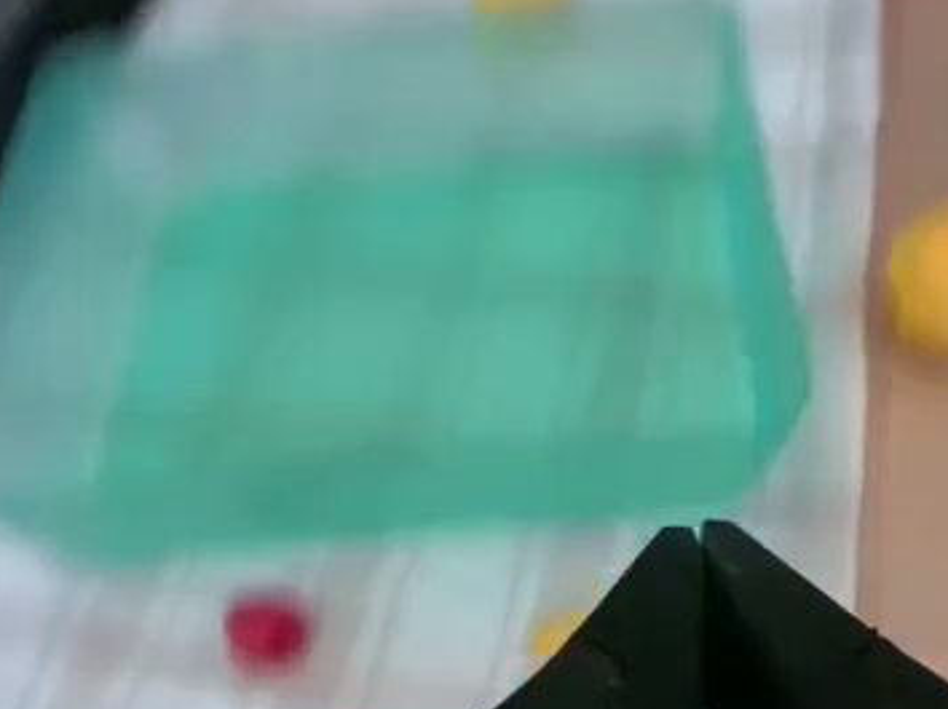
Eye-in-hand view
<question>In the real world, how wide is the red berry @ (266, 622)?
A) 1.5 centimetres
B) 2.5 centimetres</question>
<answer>B</answer>
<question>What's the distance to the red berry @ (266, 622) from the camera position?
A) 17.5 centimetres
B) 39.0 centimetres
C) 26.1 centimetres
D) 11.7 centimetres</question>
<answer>C</answer>
